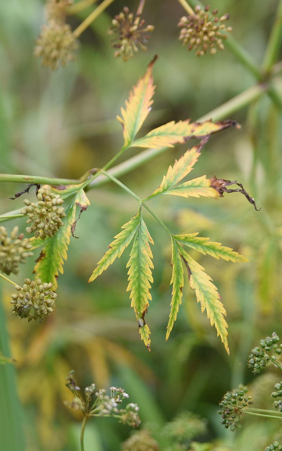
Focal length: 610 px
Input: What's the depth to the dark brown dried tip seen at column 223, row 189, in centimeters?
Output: The dark brown dried tip seen at column 223, row 189 sits about 21.5 centimeters away.
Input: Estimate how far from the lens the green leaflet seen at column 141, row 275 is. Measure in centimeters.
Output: 21.0 centimeters from the camera.
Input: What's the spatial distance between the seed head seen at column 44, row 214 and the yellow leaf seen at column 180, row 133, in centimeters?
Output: 6.3 centimeters
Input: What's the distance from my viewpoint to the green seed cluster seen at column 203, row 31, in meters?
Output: It's 0.245 meters away.
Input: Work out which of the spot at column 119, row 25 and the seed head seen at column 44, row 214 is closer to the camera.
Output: The seed head seen at column 44, row 214.
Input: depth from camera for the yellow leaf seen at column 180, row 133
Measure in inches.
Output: Depth: 9.2 inches.
